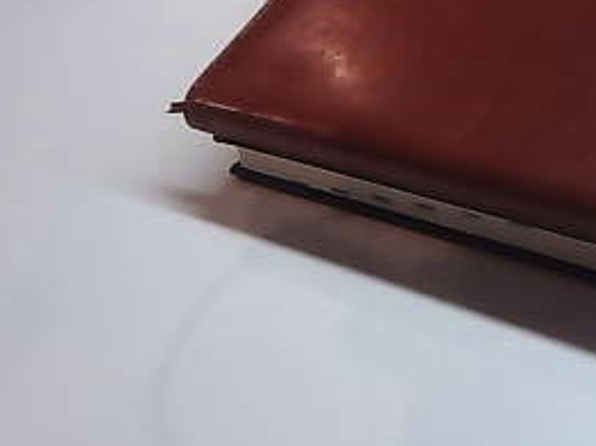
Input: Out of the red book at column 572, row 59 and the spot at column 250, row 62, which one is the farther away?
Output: The spot at column 250, row 62
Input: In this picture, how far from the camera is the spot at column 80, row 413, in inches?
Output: 14.2 in
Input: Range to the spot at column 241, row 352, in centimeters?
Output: 35.4 cm
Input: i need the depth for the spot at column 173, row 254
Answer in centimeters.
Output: 39.5 cm
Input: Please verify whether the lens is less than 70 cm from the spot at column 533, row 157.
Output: Yes
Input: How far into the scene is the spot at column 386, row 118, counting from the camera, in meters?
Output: 0.338 m
